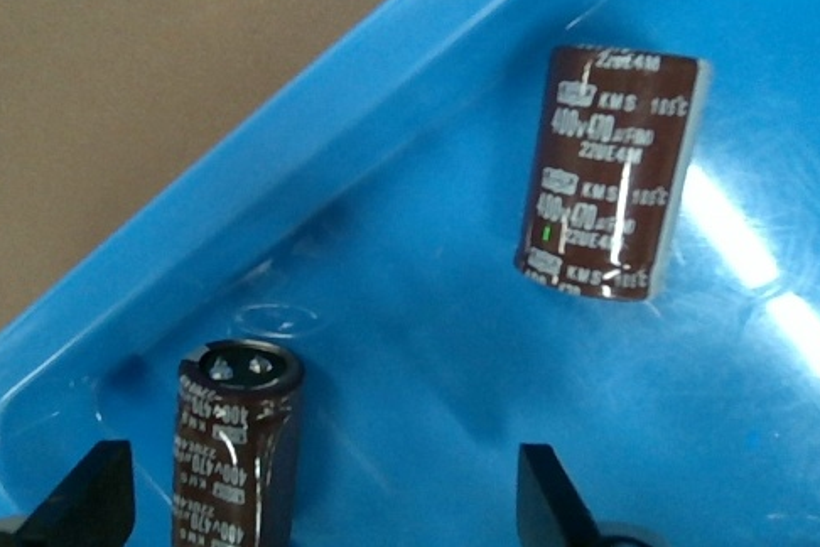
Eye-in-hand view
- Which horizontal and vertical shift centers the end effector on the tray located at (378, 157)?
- right: 13 mm, up: 80 mm
